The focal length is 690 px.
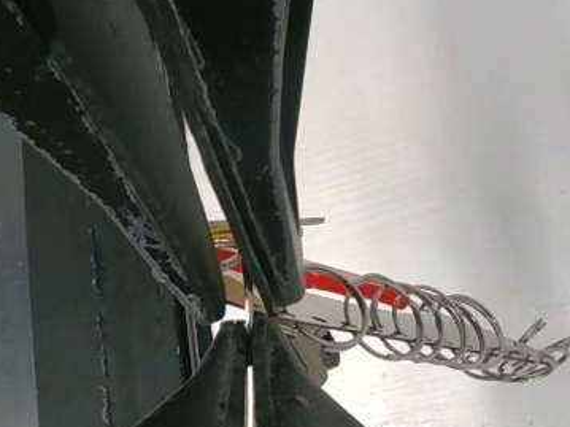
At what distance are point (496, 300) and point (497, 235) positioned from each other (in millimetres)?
33

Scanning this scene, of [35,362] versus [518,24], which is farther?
[35,362]

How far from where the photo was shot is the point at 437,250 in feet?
1.188

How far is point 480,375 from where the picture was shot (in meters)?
0.340

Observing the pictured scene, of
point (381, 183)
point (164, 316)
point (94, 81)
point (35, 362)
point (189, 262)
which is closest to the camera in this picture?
point (94, 81)

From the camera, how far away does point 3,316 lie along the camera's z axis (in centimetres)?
50.9

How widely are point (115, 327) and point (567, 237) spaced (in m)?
0.286

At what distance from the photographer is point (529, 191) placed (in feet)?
1.133

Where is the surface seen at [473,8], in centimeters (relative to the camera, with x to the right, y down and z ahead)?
(10.0, -10.8, 37.4)

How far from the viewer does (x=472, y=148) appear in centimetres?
36.2

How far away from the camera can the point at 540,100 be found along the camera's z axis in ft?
1.148

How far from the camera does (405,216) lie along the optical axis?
37.3 centimetres

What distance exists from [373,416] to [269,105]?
0.974 feet

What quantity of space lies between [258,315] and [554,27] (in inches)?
10.95

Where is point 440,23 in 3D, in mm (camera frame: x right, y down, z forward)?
(84, -103, 381)

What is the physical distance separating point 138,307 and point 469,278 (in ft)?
0.708

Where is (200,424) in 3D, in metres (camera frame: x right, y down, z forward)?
(-0.011, 0.027, 0.086)

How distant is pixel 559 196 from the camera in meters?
0.338

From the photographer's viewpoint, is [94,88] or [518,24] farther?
[518,24]

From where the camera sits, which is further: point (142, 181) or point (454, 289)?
point (454, 289)

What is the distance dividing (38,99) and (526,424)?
0.993ft

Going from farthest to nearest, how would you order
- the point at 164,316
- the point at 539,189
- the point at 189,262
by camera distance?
the point at 164,316 → the point at 539,189 → the point at 189,262

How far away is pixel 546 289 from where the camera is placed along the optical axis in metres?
0.333
